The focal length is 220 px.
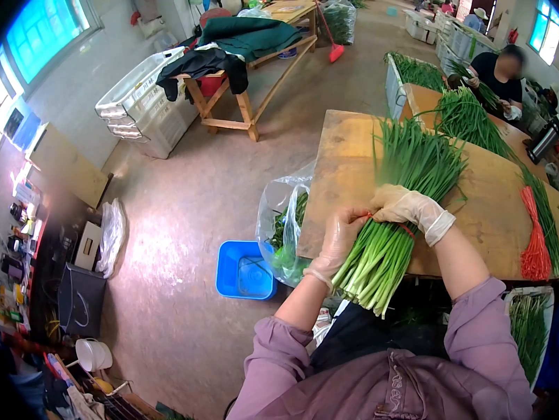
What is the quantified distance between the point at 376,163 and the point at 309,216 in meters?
0.23

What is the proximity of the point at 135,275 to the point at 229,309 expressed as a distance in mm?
654

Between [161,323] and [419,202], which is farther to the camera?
[161,323]

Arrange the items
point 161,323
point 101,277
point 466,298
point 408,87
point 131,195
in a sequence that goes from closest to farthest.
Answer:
1. point 466,298
2. point 408,87
3. point 161,323
4. point 101,277
5. point 131,195

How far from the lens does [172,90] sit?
0.98 m

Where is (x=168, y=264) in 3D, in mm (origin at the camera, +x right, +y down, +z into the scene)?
(-628, 310, 1069)

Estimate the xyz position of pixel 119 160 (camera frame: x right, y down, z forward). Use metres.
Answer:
(-1.468, -0.431, 1.515)

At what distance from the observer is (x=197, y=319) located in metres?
0.93

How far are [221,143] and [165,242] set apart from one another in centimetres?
75.5

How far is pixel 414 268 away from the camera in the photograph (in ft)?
1.28

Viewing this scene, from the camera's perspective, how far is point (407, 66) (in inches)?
43.45

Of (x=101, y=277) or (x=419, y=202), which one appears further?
(x=101, y=277)

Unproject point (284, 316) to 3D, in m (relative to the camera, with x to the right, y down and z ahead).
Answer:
(0.007, 0.173, 0.320)

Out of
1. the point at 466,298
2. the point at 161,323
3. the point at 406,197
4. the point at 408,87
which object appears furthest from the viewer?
the point at 161,323

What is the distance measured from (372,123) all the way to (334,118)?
0.12 meters

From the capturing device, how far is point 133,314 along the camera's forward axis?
95.1 centimetres

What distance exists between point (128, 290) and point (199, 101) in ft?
4.16

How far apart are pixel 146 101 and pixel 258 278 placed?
1.21 meters

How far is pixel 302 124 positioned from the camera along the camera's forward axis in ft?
4.57

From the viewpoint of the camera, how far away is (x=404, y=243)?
1.054 ft

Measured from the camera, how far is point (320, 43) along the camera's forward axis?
198.9 cm

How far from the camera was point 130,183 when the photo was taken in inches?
55.06

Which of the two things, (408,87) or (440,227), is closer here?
(440,227)
